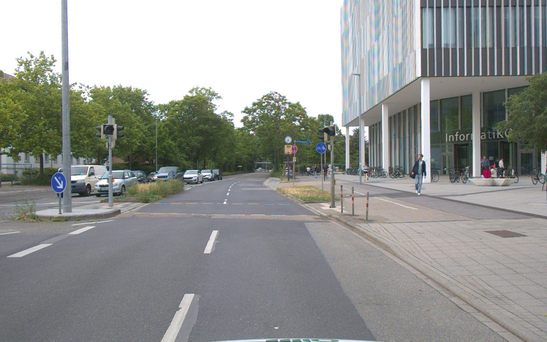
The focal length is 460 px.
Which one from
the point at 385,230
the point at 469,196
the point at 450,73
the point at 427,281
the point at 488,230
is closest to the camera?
the point at 427,281

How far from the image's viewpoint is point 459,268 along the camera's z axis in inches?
277

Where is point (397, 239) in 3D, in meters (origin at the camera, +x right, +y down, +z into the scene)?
(2.48, 1.41, 9.57)

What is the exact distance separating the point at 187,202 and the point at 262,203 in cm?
350

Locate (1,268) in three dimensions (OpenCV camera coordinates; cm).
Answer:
(-434, 150, 721)

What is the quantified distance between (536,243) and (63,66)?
13.7m

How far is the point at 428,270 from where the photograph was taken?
22.8 feet

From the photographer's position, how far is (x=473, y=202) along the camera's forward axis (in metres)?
17.0

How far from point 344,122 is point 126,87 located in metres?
36.6

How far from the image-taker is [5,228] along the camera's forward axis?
483 inches

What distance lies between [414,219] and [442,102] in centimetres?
3943

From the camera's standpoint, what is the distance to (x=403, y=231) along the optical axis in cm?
1052

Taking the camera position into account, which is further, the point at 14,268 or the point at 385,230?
the point at 385,230

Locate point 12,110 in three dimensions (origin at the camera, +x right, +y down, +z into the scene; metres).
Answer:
(-20.73, -4.30, 35.94)

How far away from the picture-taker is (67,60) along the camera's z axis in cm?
1460

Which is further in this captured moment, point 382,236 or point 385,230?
point 385,230

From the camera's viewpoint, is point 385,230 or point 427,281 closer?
point 427,281

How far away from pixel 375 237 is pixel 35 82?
4528 cm

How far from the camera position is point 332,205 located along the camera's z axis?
1835cm

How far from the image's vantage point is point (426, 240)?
9.26 meters

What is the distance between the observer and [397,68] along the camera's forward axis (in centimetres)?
4299

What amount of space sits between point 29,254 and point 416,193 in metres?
19.2

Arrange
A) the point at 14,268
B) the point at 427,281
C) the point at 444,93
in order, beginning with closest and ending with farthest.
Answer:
the point at 427,281 < the point at 14,268 < the point at 444,93
